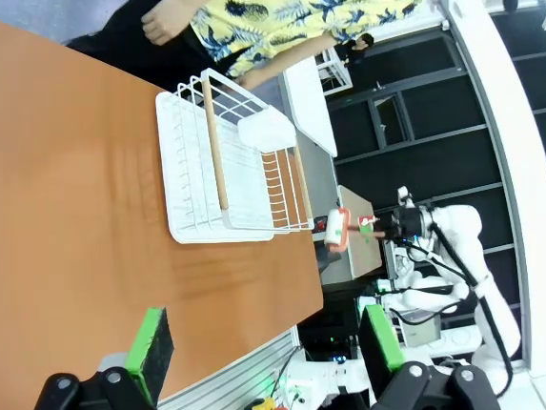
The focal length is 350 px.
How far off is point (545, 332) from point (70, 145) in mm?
4424

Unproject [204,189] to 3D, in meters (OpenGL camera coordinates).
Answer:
(-0.137, 0.032, -0.683)

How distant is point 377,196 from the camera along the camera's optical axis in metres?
3.985

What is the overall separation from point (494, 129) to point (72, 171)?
13.509 feet

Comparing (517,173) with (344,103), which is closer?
(517,173)

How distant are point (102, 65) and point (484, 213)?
403.6 centimetres

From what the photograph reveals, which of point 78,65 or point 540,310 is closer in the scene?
point 78,65

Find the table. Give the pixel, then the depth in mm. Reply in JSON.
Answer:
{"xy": [53, 215], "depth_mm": 401}

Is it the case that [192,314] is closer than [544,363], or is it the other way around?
[192,314]

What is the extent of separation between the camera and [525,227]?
3053mm

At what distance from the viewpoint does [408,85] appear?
3851 millimetres

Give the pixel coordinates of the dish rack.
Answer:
(229,160)

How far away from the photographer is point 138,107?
60.5 cm

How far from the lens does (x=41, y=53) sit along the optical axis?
1.351 feet

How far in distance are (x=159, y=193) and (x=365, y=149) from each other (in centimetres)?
375.8

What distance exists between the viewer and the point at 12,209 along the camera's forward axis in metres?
0.345

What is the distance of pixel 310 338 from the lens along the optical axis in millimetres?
2437

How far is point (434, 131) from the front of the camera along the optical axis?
12.221 ft

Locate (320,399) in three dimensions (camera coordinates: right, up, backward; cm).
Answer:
(15.9, -62.8, -99.0)
